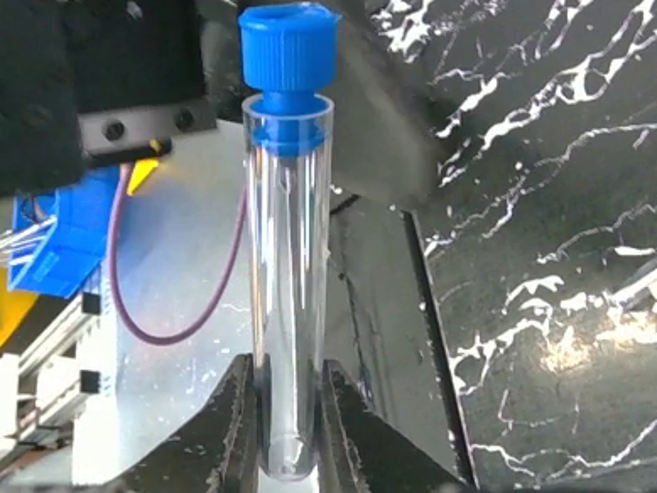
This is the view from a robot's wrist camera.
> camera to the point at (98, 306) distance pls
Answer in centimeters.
83.8 centimeters from the camera.
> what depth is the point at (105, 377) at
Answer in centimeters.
78.7 centimeters from the camera.
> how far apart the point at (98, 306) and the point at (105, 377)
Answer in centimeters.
10.0 centimeters
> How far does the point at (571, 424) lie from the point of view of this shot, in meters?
About 0.340 meters from the camera.
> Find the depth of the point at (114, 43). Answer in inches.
The depth is 6.8 inches.
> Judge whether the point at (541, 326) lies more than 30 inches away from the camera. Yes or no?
no
